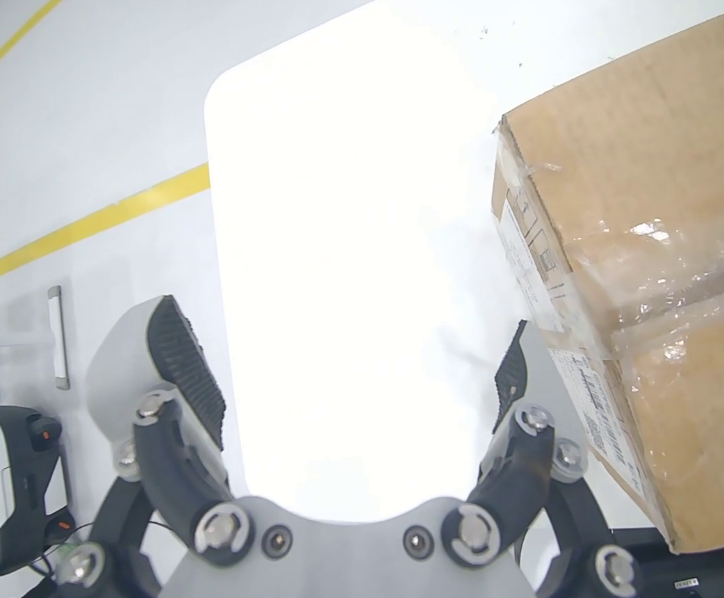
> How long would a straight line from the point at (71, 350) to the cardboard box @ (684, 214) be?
195.3 centimeters.
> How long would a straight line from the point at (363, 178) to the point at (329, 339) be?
18.9 centimeters.
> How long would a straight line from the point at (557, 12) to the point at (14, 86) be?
267.4 centimeters.
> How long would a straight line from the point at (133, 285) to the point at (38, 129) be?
111.2 centimeters.
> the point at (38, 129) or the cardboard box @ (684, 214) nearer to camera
The cardboard box @ (684, 214).
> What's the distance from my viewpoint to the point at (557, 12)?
32.2 centimeters.
